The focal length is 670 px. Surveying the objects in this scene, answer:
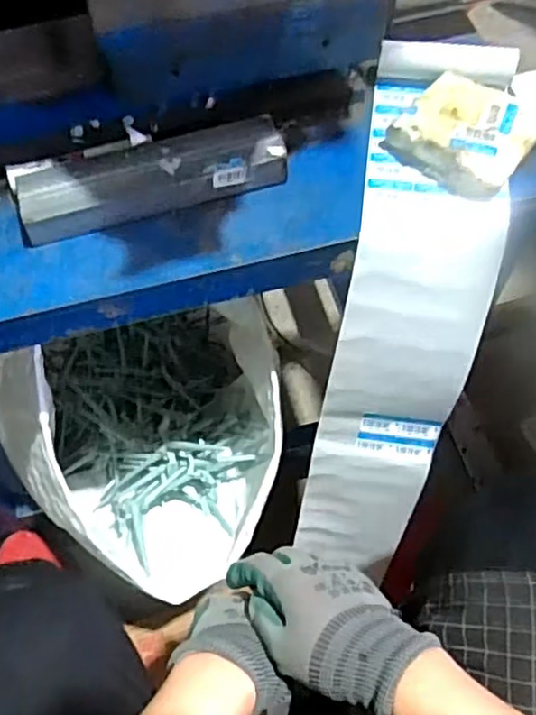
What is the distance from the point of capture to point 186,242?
519mm

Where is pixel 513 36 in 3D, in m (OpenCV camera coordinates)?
(0.628, -0.817, 1.784)

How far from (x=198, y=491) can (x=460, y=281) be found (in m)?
0.44

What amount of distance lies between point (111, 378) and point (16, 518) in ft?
0.76

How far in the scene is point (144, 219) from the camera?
52.1 cm

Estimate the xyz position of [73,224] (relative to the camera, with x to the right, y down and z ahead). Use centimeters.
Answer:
(-14.4, -9.8, 50.3)

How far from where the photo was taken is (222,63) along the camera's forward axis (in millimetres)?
496

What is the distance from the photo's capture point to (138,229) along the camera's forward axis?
521 millimetres

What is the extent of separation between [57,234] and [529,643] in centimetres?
42.8

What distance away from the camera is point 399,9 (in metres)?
0.57

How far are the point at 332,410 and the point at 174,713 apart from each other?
28.8 cm

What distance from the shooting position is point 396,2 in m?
0.57

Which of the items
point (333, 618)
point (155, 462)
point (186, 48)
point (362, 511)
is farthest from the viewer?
point (155, 462)

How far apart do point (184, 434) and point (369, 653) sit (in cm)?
47.3

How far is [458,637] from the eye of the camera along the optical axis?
430 mm

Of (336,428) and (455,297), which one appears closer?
(455,297)

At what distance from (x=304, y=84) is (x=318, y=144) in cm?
6.2

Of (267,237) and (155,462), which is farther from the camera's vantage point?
(155,462)

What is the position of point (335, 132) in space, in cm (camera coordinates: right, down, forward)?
(5.5, -18.4, 56.6)

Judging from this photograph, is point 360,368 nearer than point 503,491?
Yes

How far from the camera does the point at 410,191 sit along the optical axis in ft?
1.76

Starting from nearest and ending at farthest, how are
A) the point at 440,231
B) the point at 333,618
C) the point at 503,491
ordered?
1. the point at 333,618
2. the point at 440,231
3. the point at 503,491

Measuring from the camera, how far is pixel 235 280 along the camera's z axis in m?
0.52
